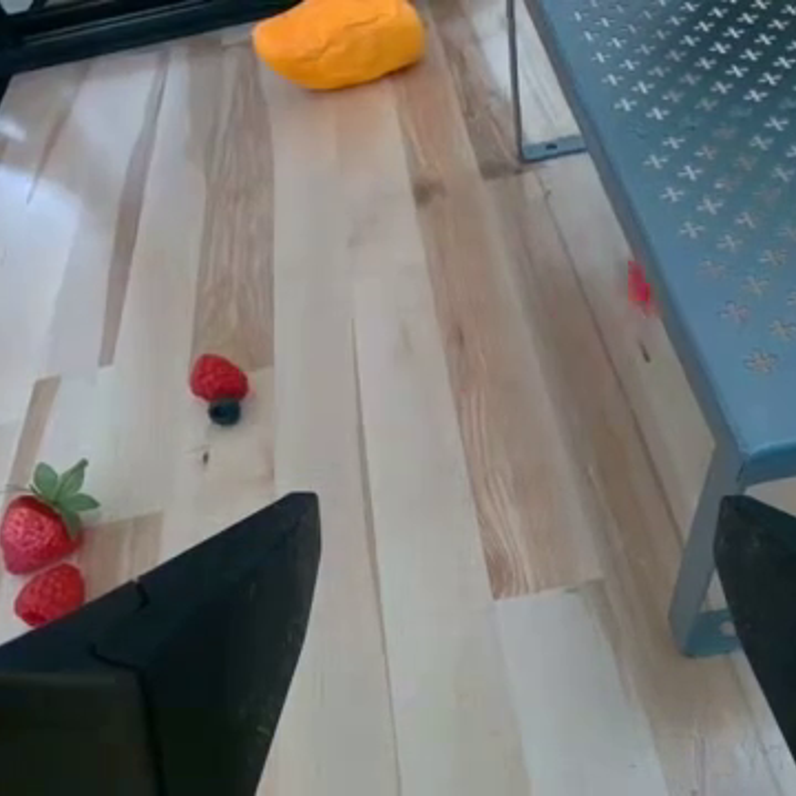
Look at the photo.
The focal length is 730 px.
To point right at the red strawberry seen at (49, 598), I need to shift 0.172 m to the left and 0.118 m down.
Relative to the jaws, the side-to-side position of the red fruit seen at (217, 376) is 0.125 m to the left.
For the fingertips to be even with the red strawberry seen at (49, 598), the arm must advance 0.143 m.
The axial distance from the jaws to the red fruit seen at (217, 376) is 0.233 m.
